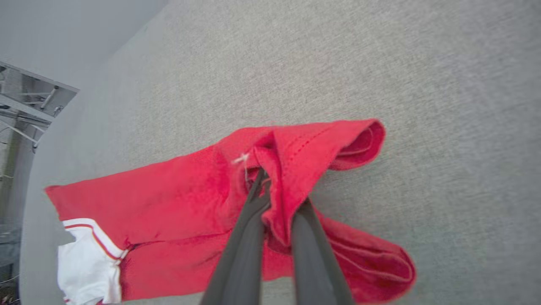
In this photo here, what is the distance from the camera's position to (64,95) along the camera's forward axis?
5.509 ft

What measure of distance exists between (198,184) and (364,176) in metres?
0.146

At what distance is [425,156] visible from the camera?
0.130m

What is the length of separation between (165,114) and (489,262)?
1.004 feet

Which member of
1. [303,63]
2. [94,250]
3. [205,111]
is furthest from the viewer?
[94,250]

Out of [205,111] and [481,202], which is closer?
[481,202]

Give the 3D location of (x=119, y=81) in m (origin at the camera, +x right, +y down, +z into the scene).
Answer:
(-0.245, -0.113, 0.331)

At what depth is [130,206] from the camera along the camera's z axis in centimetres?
23.1

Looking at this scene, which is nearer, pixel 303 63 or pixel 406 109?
pixel 406 109

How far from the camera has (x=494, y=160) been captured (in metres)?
0.114

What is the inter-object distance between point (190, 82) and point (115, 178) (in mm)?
152

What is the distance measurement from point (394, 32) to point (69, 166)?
1.689ft

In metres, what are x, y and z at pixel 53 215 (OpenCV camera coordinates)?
(-0.406, 0.119, 0.369)

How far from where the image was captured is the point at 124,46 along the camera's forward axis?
1.188 ft

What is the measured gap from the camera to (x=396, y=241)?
0.428 ft

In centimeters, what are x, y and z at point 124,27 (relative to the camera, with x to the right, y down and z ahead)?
(-41.9, -35.7, 58.0)

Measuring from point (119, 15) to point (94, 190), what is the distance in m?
0.535

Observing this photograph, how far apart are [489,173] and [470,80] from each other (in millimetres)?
58

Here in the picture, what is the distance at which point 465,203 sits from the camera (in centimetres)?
11.7

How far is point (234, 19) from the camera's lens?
22.9 centimetres

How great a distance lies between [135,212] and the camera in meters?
0.227

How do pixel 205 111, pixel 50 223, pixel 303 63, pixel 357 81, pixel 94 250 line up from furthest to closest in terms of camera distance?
pixel 50 223 > pixel 94 250 > pixel 205 111 > pixel 303 63 > pixel 357 81
